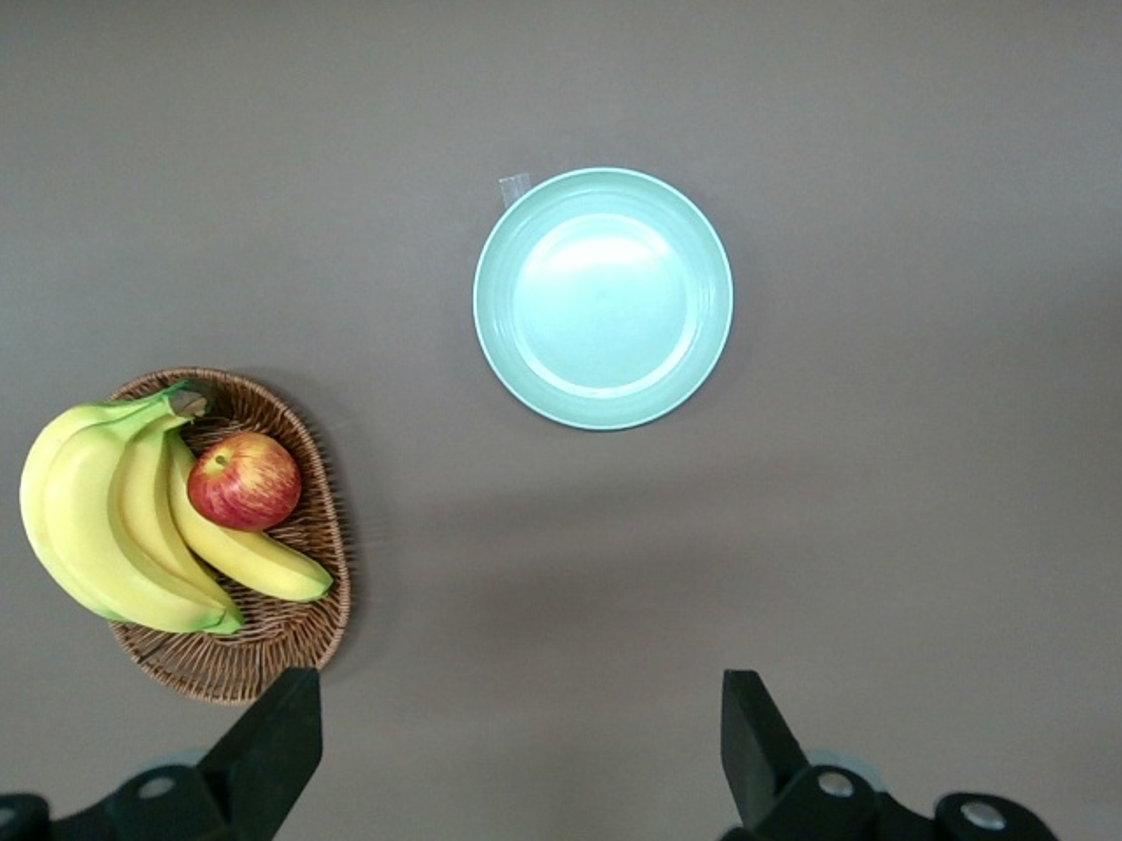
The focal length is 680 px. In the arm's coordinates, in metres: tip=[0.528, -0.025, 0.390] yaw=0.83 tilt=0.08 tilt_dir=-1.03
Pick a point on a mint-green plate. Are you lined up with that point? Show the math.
Mint-green plate: at (602, 275)
Spot straight below the gripper: (564, 427)
Gap right in the image ≈ 0.032 m
Gap up in the image ≈ 0.120 m
Image right, in the arm's axes = (cos(yaw), sin(yaw)) = (cos(0.83), sin(0.83)) = (0.675, 0.738)
Image up, in the arm's axes = (-sin(yaw), cos(yaw)) = (-0.738, 0.675)
Move = gap right × image right + gap up × image up = 0.032 × (0.675, 0.738) + 0.120 × (-0.738, 0.675) = (-0.067, 0.105) m
Target = tip + move = (0.528, -0.025) + (-0.067, 0.105) = (0.461, 0.080) m
Distance to move = √((-0.067)² + 0.105²) = 0.125 m
Lined up (within 0.02 m)? 0.125 ≥ 0.02, so no
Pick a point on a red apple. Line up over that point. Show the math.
Red apple: at (242, 482)
Spot straight below the gripper: (564, 427)
Gap right in the image ≈ -0.230 m
Gap up in the image ≈ -0.025 m
Image right, in the arm's axes = (cos(yaw), sin(yaw)) = (cos(0.83), sin(0.83)) = (0.675, 0.738)
Image up, in the arm's axes = (-sin(yaw), cos(yaw)) = (-0.738, 0.675)
Move = gap right × image right + gap up × image up = -0.230 × (0.675, 0.738) + (-0.025) × (-0.738, 0.675) = (-0.137, -0.187) m
Target = tip + move = (0.528, -0.025) + (-0.137, -0.187) = (0.391, -0.212) m
Distance to move = √((-0.137)² + (-0.187)²) = 0.232 m
Already lined up (within 0.02 m)? 0.232 ≥ 0.02, so no
